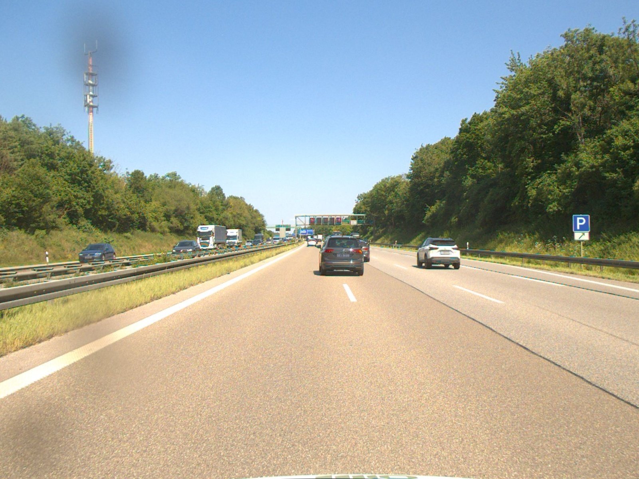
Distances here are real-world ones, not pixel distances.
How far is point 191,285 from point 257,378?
13.1 metres

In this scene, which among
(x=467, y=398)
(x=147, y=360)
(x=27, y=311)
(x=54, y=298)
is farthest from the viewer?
(x=54, y=298)

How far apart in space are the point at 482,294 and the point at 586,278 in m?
9.74

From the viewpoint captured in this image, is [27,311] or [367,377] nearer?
[367,377]

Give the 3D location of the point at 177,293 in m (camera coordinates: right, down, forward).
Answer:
(-3.83, 1.38, 17.47)

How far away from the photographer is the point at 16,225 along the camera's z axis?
232 ft

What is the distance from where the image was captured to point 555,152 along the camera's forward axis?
192ft

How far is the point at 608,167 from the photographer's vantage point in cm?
4189

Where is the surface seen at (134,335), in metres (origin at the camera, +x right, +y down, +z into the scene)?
(-2.84, 1.41, 10.00)

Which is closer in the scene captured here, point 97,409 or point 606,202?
point 97,409

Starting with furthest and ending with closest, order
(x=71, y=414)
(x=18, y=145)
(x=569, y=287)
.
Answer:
(x=18, y=145)
(x=569, y=287)
(x=71, y=414)

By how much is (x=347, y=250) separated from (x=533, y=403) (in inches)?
749

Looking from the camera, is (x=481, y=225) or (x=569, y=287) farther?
(x=481, y=225)

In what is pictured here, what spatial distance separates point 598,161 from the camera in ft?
141

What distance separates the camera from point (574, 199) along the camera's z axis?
53406mm

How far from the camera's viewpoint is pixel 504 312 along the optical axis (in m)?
13.6

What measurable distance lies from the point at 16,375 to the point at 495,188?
66012mm

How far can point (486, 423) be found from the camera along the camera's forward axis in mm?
5434

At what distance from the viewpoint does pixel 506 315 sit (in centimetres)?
1308

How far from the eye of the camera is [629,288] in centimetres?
2064

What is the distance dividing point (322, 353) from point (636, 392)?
12.5ft

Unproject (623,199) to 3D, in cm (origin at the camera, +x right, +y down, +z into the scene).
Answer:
(1921, -238, 4032)

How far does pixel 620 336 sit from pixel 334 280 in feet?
46.2
